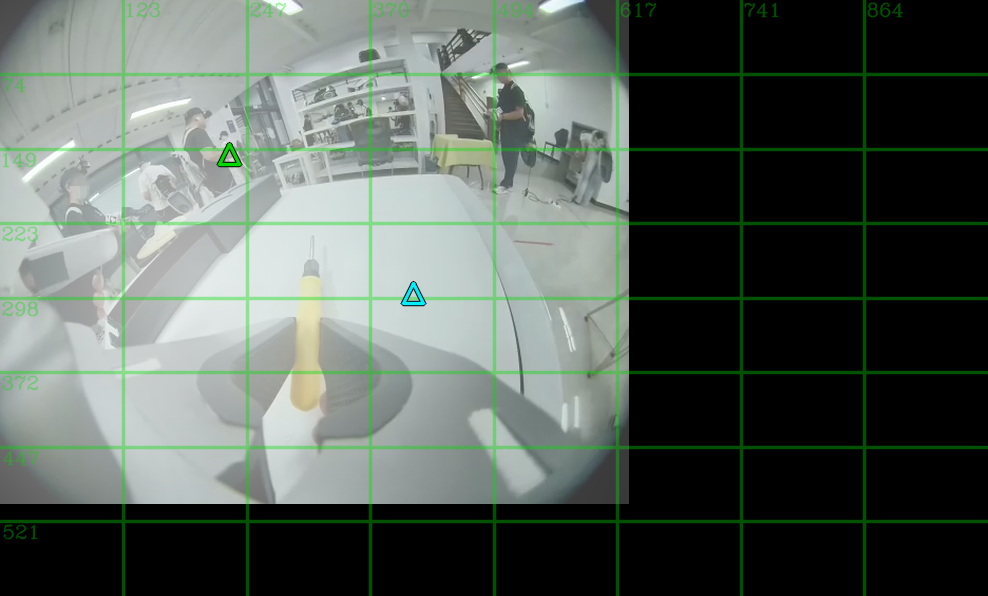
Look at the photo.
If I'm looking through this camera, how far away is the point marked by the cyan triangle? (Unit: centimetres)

13.2 cm.

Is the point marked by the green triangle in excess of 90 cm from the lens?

Yes.

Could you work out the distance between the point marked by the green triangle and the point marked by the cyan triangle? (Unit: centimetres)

181.1 cm.

